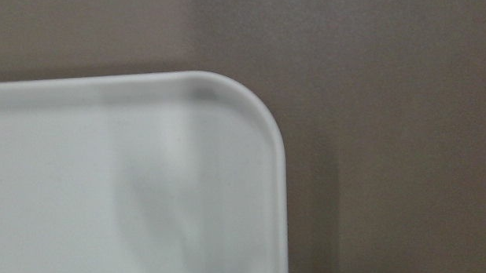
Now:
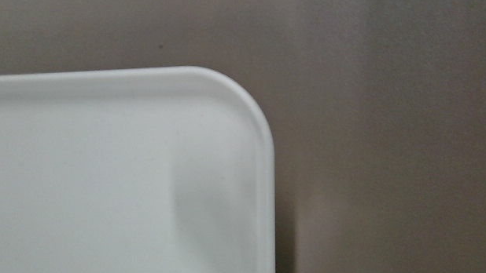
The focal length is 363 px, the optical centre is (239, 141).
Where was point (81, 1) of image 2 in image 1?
out of view
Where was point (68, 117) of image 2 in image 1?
out of view
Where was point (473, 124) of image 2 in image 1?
out of view
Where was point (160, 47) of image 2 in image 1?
out of view
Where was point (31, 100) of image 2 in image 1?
out of view
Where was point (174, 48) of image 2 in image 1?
out of view
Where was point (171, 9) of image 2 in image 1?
out of view
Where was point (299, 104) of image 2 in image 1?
out of view
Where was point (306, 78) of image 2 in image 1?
out of view
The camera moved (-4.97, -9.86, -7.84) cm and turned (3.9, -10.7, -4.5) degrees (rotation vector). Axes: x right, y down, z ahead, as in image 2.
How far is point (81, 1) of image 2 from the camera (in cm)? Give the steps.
In image 1: out of view, so can't triangulate
Depth by eye ≈ 30.5 cm
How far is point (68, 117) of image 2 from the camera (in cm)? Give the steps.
In image 1: out of view, so can't triangulate
Depth by eye ≈ 21.7 cm
